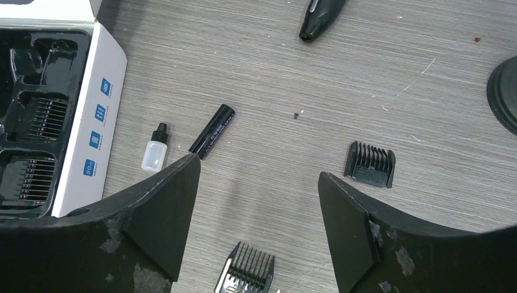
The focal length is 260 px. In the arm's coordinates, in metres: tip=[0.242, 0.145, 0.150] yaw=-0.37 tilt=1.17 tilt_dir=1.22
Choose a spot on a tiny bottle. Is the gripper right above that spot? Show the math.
Tiny bottle: pixel (156, 146)
Spot straight below the gripper: (262, 199)
Error right in the image ≈ -0.113 m
Error up in the image ≈ 0.054 m
Image right, in the arm's axes = (cos(yaw), sin(yaw)) = (cos(-0.37), sin(-0.37)) = (0.932, -0.362)
Image up, in the arm's axes = (-sin(yaw), cos(yaw)) = (0.362, 0.932)
Move = error right × image right + error up × image up = -0.113 × (0.932, -0.362) + 0.054 × (0.362, 0.932) = (-0.086, 0.091) m
Target = tip + move = (0.242, 0.145) + (-0.086, 0.091) = (0.156, 0.236) m
Distance to move = √((-0.086)² + 0.091²) = 0.125 m
Lined up (within 0.02 m)? 0.125 ≥ 0.02, so no
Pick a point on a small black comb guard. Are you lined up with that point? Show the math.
Small black comb guard: pixel (370, 163)
Spot straight below the gripper: (262, 199)
Error right in the image ≈ 0.114 m
Error up in the image ≈ 0.037 m
Image right, in the arm's axes = (cos(yaw), sin(yaw)) = (cos(-0.37), sin(-0.37)) = (0.932, -0.362)
Image up, in the arm's axes = (-sin(yaw), cos(yaw)) = (0.362, 0.932)
Move = error right × image right + error up × image up = 0.114 × (0.932, -0.362) + 0.037 × (0.362, 0.932) = (0.120, -0.007) m
Target = tip + move = (0.242, 0.145) + (0.120, -0.007) = (0.362, 0.138) m
Distance to move = √(0.120² + (-0.007)²) = 0.120 m
Lined up (within 0.02 m)? 0.120 ≥ 0.02, so no
